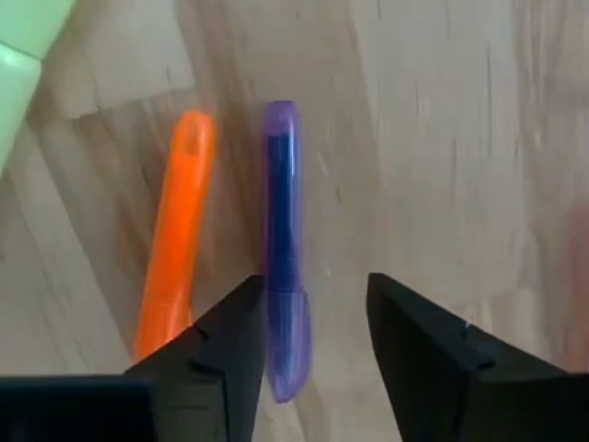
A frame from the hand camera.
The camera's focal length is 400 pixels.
1. alignment move for the purple highlighter at (285,295), in inches? Reply in plain English.
Translate 0.4in left and 0.2in down.
2. how to center the jaws on the green marker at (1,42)? left or right, up or down, how much
In inches, please. Reply in plain English.
Move 2.8in left and 2.4in up.
3. What's the distance from my viewpoint to the green marker, in inches? Reply in plain English.
It's 3.3in away.
